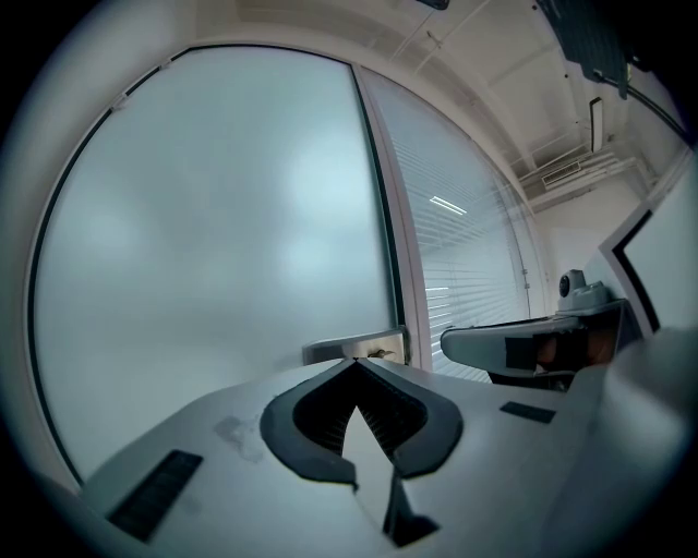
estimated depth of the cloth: No cloth in this image.
the point at (271, 365) distance from lens: 20 cm.
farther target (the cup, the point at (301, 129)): Not in the image.
the handle plate z distance from camera: 25 cm.
